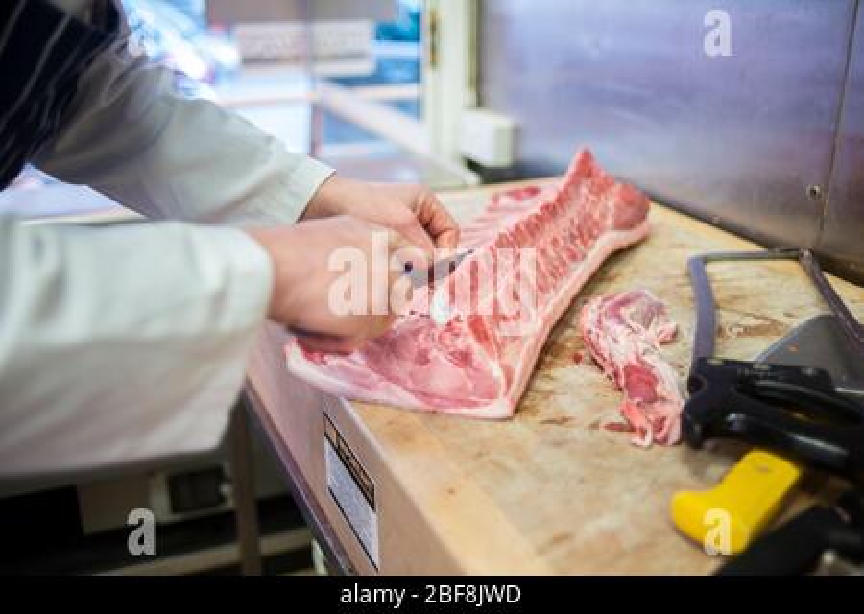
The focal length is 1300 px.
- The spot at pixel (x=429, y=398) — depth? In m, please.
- about 1.056 meters
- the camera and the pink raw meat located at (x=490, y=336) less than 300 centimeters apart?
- yes
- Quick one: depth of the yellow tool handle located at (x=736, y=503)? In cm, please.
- about 90.7 centimeters
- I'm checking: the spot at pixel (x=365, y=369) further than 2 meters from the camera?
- no
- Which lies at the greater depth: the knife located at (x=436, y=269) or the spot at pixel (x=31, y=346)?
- the knife located at (x=436, y=269)
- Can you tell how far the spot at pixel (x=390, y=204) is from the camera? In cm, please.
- about 118.0 centimeters
